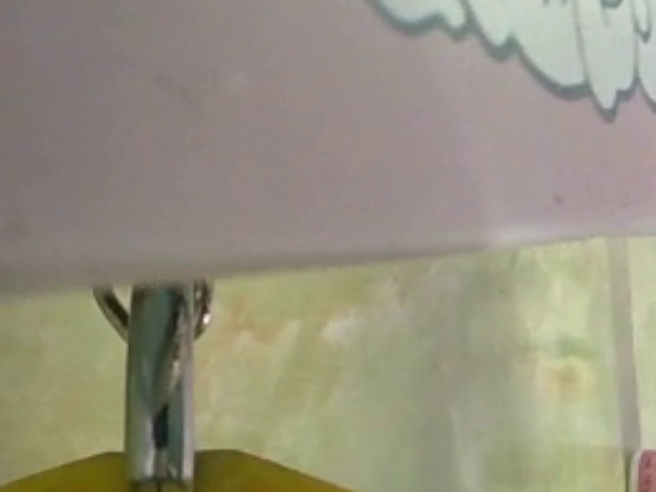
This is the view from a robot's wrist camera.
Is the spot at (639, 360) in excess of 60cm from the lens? no
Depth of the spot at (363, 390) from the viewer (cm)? roughly 20.7cm
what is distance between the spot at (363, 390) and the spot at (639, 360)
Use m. roughly 0.243m
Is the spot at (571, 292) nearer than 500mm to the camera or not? yes
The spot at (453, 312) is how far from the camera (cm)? roughly 25.1cm
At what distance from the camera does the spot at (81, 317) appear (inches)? roughly 5.2in
